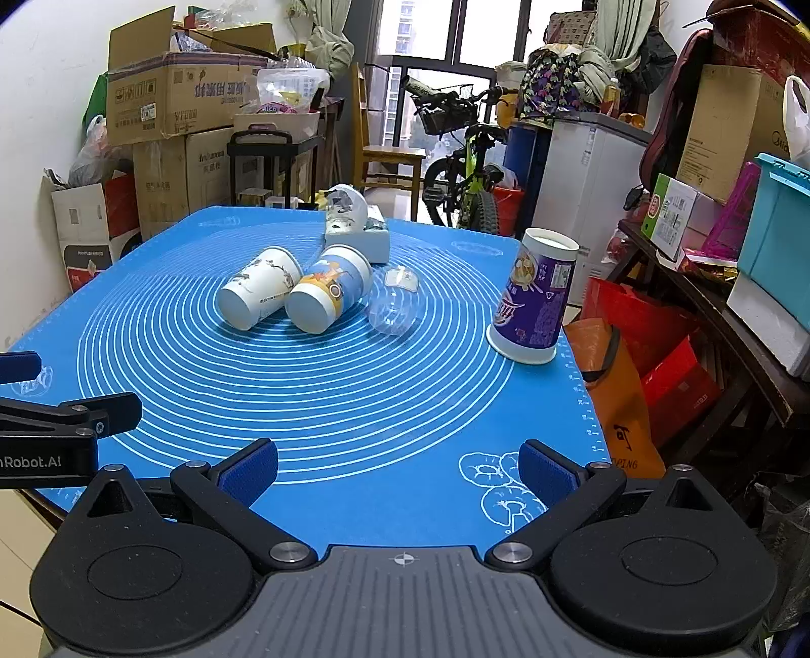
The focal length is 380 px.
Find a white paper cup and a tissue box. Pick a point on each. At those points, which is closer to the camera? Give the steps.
White paper cup: at (257, 291), depth ≈ 35.0 cm
Tissue box: at (372, 241), depth ≈ 50.4 cm
Compare the depths: 35.0 < 50.4
Closer: white paper cup
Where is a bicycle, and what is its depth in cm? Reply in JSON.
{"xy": [456, 113], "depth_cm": 131.7}
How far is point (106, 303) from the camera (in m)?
0.384
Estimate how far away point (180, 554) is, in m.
0.049
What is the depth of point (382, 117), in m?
2.479
